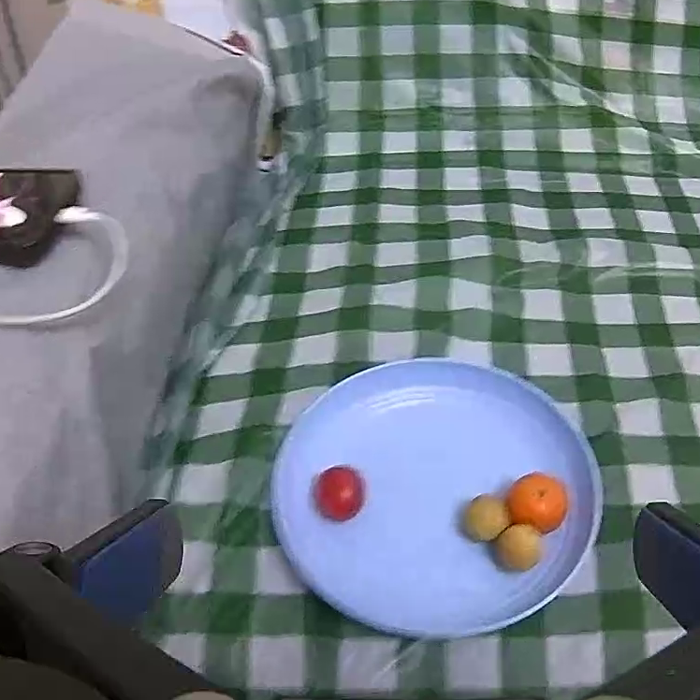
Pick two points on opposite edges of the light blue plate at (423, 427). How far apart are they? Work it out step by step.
Real size ≈ 19.8 cm
Edges: (269, 499), (601, 499)
Size in pixels = 601 - 269 = 332 px
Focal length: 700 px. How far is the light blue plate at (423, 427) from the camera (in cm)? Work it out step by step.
Distance from the camera = focal length * real size / size in pixels = 700 * 19.8 / 332 = 41.7 cm
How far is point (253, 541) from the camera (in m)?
0.398
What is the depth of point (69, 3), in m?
0.506
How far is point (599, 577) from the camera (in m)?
0.388
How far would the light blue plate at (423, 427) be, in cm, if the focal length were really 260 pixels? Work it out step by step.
Distance from the camera = focal length * real size / size in pixels = 260 * 19.8 / 332 = 15.5 cm
